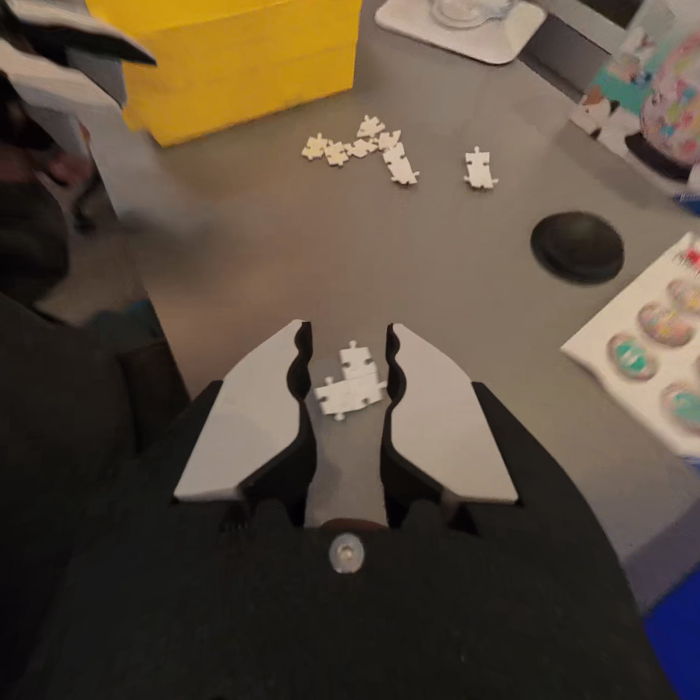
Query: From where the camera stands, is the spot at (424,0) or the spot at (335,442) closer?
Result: The spot at (335,442)
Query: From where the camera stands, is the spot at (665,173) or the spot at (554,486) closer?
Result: The spot at (554,486)
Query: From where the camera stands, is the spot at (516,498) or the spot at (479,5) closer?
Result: The spot at (516,498)
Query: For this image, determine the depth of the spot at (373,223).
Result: Approx. 32.5 cm
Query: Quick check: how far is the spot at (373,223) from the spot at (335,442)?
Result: Approx. 23.4 cm
